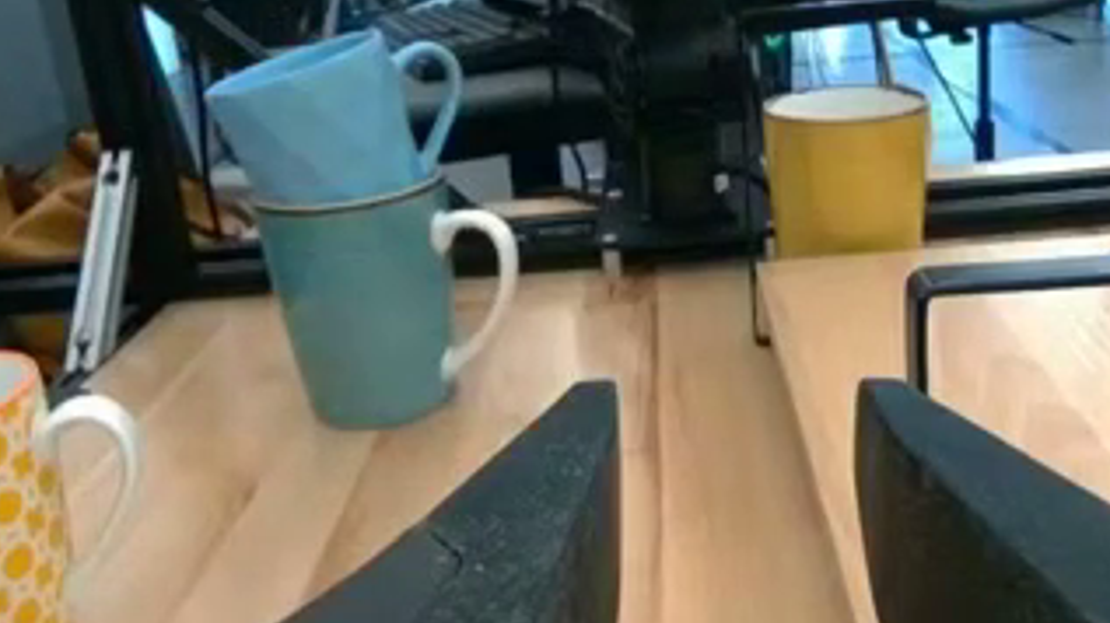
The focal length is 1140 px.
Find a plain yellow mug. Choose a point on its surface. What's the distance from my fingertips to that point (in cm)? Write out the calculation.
Where the fingertips would meet: at (752, 422), depth ≈ 10.9 cm
Plain yellow mug: at (845, 166), depth ≈ 65.2 cm
Ahead = object depth - fingertip depth = 65.2 - 10.9 = 54.3 cm
Right of the fingertips ≈ 10.6 cm
Down from the fingertips ≈ -5.4 cm
Distance = sqrt(ahead^2 + right^2 + down^2) = sqrt(54.3^2 + 10.6^2 + (-5.4)^2) = 55.6 cm
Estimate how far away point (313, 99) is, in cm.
51.3
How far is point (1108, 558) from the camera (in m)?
0.070
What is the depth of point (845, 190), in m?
0.656
